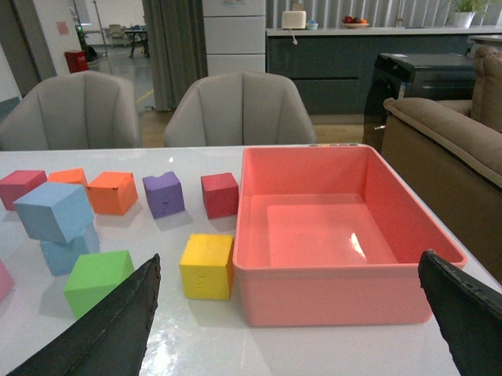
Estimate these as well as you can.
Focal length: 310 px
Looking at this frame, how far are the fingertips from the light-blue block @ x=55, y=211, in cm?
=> 38.7cm
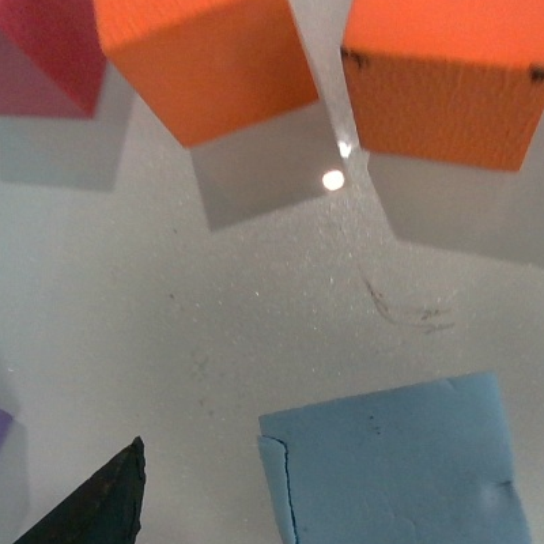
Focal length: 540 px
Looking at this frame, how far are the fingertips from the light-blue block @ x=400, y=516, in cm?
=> 3.1cm
